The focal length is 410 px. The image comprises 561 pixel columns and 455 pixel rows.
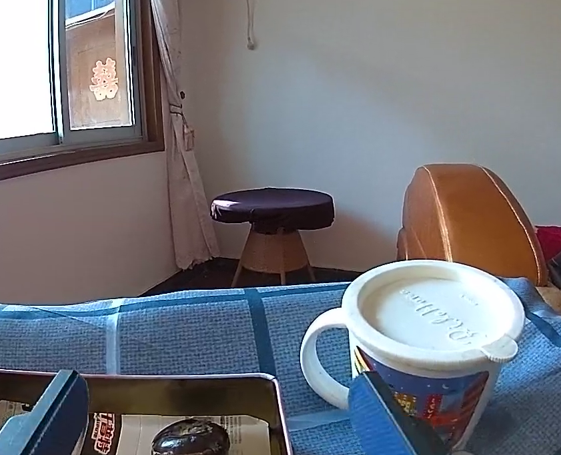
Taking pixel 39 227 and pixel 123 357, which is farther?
pixel 39 227

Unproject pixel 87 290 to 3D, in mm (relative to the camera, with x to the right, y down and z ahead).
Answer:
(-876, 278, 1703)

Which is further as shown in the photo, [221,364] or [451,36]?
[451,36]

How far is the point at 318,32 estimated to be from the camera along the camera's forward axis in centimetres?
219.3

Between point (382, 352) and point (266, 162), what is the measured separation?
7.626 feet

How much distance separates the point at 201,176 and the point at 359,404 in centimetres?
252.3

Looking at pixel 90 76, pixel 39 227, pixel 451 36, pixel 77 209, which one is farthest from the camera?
pixel 451 36

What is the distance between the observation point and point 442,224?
1059 millimetres

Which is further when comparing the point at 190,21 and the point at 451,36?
the point at 190,21

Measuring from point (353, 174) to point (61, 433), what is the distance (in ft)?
7.677

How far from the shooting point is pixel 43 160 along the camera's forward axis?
1.425 m

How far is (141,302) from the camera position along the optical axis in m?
0.293

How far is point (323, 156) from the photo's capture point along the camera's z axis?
7.750 feet

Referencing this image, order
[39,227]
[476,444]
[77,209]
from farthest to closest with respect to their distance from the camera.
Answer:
[77,209]
[39,227]
[476,444]

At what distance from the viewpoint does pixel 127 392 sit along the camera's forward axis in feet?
0.726

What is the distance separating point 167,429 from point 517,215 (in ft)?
3.625

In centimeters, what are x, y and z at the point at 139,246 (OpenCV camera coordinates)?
(-74.5, 9.3, 207.6)

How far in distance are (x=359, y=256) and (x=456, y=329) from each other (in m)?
2.289

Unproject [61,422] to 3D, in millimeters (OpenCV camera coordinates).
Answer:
(-52, 47, 80)

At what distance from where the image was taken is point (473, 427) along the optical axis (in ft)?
0.630

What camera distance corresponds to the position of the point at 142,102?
2.113 meters

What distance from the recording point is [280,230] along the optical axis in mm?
1983

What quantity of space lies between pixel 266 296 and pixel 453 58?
7.330ft
